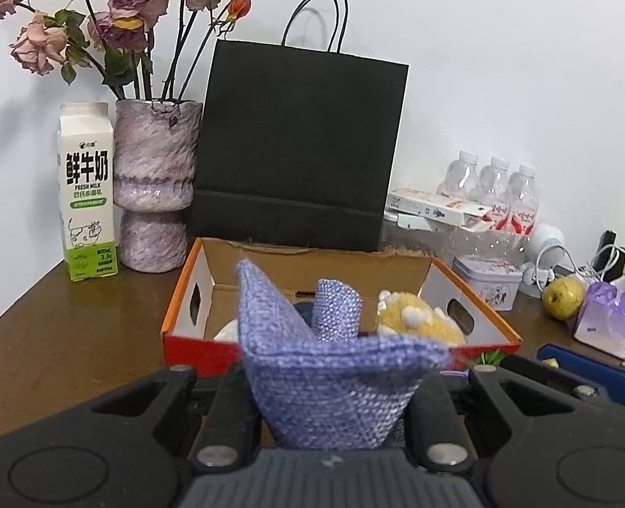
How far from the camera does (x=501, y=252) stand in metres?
0.633

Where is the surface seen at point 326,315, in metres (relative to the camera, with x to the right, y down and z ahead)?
(0.005, 0.024, 0.151)

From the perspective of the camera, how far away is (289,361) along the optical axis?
0.225 feet

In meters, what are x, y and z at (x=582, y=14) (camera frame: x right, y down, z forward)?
(0.528, -0.474, 0.526)

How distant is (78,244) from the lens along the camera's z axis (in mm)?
462

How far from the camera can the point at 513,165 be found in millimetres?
633

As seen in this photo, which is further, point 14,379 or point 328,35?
point 328,35

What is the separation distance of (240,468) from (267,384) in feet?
0.059

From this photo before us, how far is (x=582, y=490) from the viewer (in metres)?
0.041

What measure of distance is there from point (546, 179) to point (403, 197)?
0.338 metres

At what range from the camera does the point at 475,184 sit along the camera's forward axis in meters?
0.615

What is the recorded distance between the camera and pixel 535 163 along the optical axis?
2.081 feet

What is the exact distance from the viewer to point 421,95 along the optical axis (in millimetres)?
585

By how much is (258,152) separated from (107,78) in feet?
0.766

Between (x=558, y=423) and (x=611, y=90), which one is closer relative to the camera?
(x=558, y=423)

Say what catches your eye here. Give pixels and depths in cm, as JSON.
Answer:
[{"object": "coarse-weave cloth pouch", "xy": [335, 383], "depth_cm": 6.9}, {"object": "brown wooden bench", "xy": [72, 315], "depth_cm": 40.2}]

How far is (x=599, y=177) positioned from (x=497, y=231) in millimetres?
307

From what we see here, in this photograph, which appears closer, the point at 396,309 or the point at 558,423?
the point at 558,423
